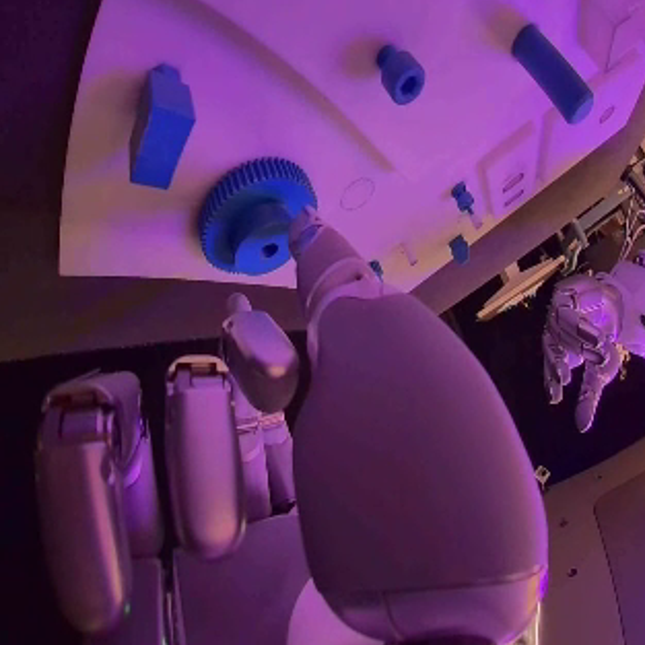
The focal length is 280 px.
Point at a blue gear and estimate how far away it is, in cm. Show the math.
Pixel: (254, 209)
Endpoints: (224, 271), (282, 160)
Span in pixels = √((282 − 224)² + (271 − 160)²) = 125 px
True span ≈ 5.2 cm
Distance = focal length × true span / span in pixels = 280 × 5.2 / 125 = 11.6 cm
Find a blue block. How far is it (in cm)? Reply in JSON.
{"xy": [161, 124], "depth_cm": 5.4}
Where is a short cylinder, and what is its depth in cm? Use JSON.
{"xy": [398, 73], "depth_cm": 6.5}
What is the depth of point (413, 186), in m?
0.167
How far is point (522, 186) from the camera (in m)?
0.207
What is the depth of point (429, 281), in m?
0.391
